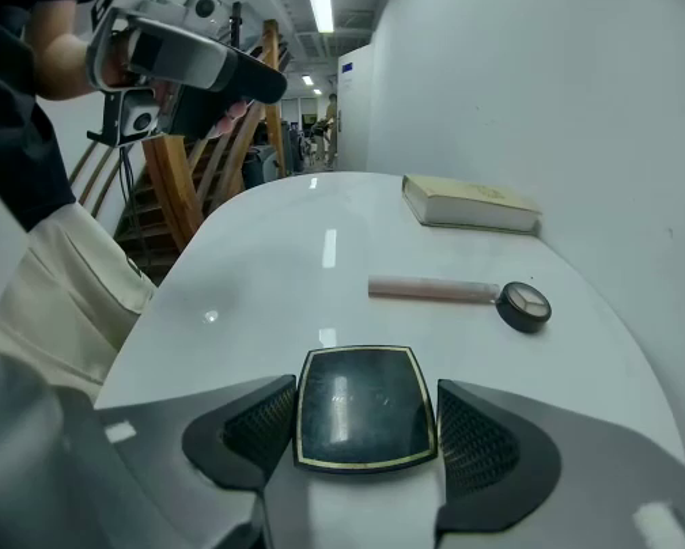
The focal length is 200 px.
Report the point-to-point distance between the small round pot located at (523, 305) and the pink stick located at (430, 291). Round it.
9 cm.
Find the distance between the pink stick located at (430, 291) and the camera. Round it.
17 cm.
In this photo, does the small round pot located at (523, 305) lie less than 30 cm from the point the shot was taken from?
Yes.
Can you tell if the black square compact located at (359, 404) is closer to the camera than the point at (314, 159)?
Yes.
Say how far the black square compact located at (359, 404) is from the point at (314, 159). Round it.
474 cm.
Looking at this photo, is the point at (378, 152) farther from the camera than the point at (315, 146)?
No.
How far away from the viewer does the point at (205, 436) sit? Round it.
4 cm.
